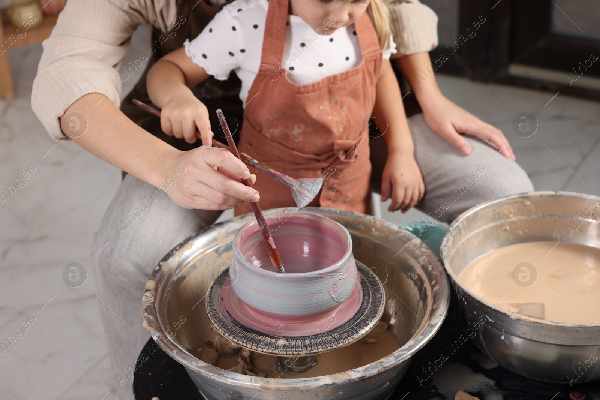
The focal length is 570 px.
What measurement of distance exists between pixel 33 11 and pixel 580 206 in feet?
8.83

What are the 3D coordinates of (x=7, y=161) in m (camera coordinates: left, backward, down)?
(1.18, -2.31, -0.15)

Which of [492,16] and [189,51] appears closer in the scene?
[189,51]

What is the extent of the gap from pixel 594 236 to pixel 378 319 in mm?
422

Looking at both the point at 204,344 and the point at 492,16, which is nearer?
the point at 204,344

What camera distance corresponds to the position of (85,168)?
2.33 metres

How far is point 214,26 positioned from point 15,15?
2.17 meters

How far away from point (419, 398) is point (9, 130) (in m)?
2.34

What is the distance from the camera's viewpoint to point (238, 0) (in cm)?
105

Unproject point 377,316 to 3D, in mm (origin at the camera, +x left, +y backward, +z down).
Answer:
(-109, -808, 164)

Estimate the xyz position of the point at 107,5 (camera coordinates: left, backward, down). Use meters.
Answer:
(0.34, -1.03, -0.35)

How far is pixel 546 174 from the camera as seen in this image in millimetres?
2082

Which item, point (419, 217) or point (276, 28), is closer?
point (276, 28)

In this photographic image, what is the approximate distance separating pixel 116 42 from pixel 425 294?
0.72 metres

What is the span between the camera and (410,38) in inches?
49.2

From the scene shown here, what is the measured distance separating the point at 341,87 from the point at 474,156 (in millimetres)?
330

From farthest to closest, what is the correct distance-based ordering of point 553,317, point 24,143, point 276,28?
point 24,143 > point 276,28 > point 553,317

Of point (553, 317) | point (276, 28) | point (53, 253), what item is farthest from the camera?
point (53, 253)

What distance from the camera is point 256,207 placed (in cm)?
81

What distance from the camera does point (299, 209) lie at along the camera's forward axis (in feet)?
3.07

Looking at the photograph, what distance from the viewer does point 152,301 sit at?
2.61 ft

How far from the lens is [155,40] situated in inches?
47.3

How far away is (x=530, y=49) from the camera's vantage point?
2576 millimetres
